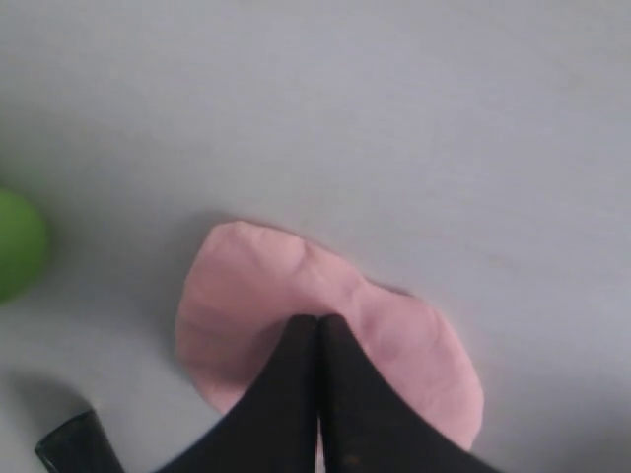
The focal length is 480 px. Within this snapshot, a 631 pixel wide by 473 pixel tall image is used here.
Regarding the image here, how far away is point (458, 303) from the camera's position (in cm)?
11.2

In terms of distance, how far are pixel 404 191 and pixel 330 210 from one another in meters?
0.017

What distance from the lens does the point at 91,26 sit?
11.1cm

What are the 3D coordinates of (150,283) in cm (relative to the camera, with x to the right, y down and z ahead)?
(-4.0, 1.6, 12.0)

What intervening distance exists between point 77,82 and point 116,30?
0.60 inches

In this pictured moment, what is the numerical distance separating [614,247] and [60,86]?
0.428 feet

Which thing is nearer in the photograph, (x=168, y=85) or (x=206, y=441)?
(x=206, y=441)

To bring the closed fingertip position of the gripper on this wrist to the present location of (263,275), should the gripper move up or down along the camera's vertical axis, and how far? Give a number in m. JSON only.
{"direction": "up", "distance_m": 0.020}

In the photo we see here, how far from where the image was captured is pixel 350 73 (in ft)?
0.352

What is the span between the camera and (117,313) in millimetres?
122

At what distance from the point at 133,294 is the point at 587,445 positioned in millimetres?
114

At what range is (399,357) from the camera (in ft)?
0.374

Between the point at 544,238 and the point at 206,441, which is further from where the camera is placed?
the point at 544,238

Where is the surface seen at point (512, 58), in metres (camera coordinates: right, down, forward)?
(0.042, -0.034, 0.104)

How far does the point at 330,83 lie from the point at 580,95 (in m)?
0.053

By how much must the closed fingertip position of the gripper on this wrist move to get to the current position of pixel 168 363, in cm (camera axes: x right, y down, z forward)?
(-3.8, 0.3, 0.2)

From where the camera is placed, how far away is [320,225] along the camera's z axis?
0.113 m

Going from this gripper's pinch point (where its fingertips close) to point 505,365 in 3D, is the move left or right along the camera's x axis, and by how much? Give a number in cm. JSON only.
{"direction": "right", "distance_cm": 4.3}

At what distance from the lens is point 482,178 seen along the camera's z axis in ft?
0.354

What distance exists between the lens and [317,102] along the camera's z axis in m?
0.109

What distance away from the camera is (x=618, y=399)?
0.113 meters

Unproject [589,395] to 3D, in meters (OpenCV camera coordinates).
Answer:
(0.063, 0.041, 0.113)

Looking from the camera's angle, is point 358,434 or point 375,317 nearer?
point 358,434

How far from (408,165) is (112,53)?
0.072 metres

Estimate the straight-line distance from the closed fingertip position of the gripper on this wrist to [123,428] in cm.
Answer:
5.5
